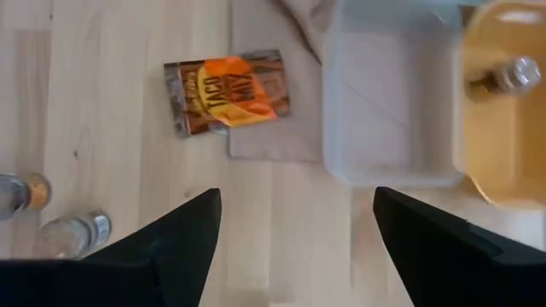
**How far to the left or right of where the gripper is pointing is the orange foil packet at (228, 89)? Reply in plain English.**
The off-center distance of the orange foil packet at (228, 89) from the gripper centerline is 5.9 cm to the left.

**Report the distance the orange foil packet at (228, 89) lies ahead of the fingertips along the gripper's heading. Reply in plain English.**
The orange foil packet at (228, 89) lies ahead of the gripper tips, along the gripper axis, by 20.1 cm.

